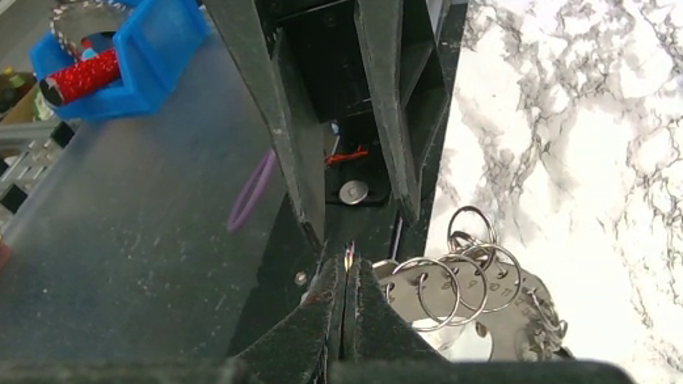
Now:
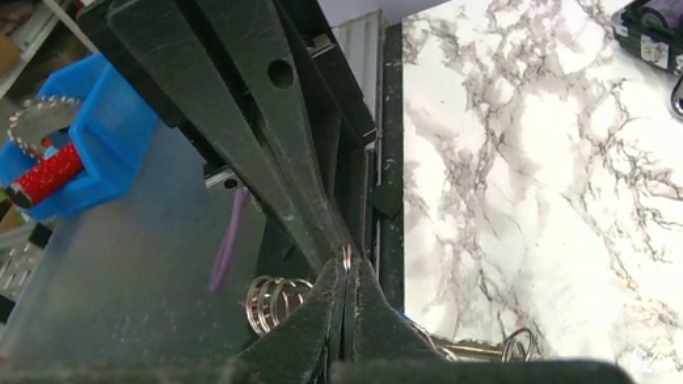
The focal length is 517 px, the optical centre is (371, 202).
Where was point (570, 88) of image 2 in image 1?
[627, 113]
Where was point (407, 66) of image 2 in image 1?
[464, 50]
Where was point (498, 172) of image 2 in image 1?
[537, 180]
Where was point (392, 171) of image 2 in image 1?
[430, 153]
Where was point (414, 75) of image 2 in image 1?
[471, 61]
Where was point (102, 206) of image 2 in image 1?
[129, 119]
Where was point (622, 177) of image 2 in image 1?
[659, 215]
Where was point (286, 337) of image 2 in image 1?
on the gripper
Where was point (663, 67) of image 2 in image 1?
out of view
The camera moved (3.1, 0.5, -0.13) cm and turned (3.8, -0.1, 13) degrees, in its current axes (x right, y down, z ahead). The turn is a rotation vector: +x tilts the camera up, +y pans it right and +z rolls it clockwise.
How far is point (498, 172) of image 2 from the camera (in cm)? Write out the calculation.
Match in image 1: (537, 180)
Lens distortion: small
Corrected for the turn = (537, 180) rotated by (-3.8, 0.1, -13) degrees = (532, 177)
Disparity in x = 532 − 498 = 34 px
Pixels from centre = 532 − 371 = 161 px
Depth = (focal length × move right − pixels from centre × move ahead) ÷ disparity = (517 × 3.1 − 161 × (-0.13)) ÷ 34 = (1602.7 − (-20.93)) ÷ 34 = 1623.63 ÷ 34 = 47.8 cm
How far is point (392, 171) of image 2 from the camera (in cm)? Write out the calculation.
Match in image 1: (430, 153)
Lens distortion: small
Corrected for the turn = (430, 153) rotated by (-3.8, 0.1, -13) degrees = (422, 175)
Disparity in x = 422 − 392 = 30 px
Pixels from centre = 422 − 371 = 51 px
Depth = (focal length × move right − pixels from centre × move ahead) ÷ disparity = (517 × 3.1 − 51 × (-0.13)) ÷ 30 = (1602.7 − (-6.63)) ÷ 30 = 1609.33 ÷ 30 = 53.6 cm
